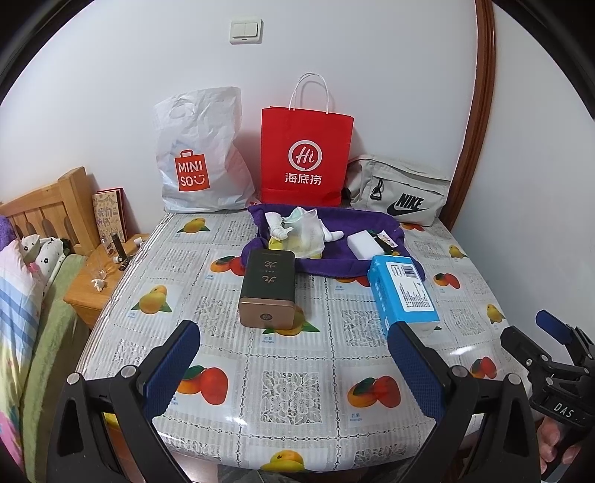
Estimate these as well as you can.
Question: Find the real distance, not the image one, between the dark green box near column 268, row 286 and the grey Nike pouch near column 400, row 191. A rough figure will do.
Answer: Approx. 0.48 m.

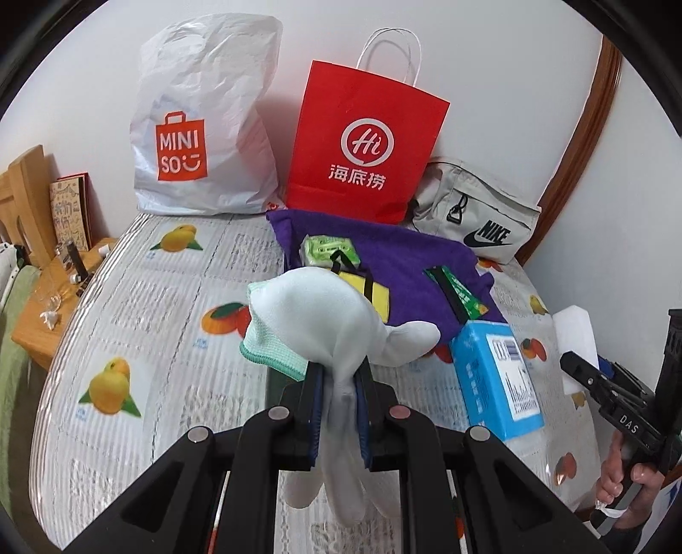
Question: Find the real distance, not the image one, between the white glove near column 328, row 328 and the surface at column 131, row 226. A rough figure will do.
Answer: Approx. 0.43 m.

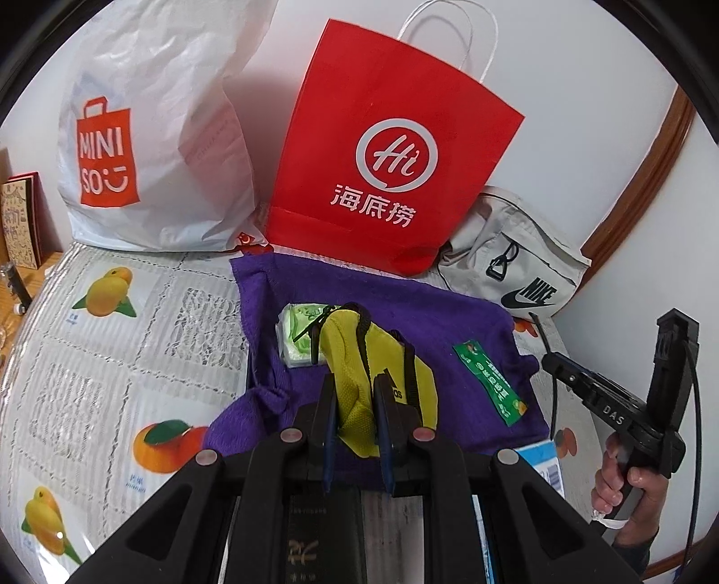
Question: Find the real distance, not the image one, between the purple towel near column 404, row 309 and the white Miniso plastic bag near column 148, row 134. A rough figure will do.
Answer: Approx. 0.32 m.

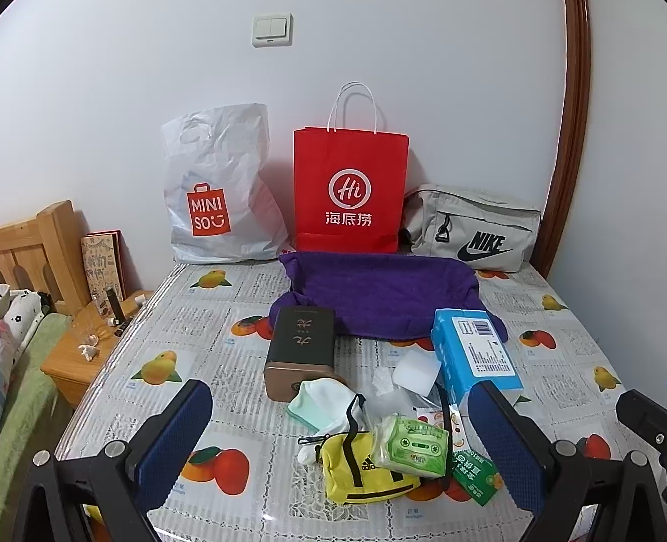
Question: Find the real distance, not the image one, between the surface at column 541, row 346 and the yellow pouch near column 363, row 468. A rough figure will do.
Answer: Approx. 0.40 m.

